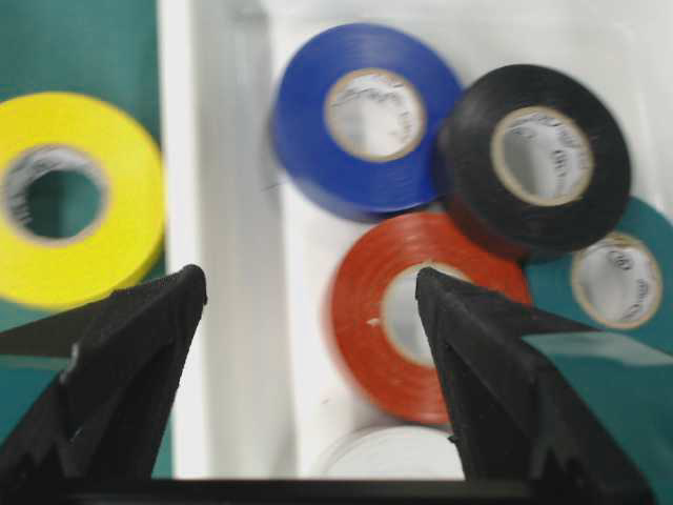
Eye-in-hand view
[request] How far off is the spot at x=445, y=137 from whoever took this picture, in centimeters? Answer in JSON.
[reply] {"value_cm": 23.5}
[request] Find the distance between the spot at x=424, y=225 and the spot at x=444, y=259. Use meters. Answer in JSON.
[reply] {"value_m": 0.014}
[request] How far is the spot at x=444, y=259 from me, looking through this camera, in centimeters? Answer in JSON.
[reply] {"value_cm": 24.1}
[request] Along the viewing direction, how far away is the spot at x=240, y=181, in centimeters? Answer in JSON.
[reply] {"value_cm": 25.6}
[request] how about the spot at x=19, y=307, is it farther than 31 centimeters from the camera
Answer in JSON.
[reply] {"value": false}
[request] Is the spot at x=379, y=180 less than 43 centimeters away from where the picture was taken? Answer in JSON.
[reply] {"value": true}
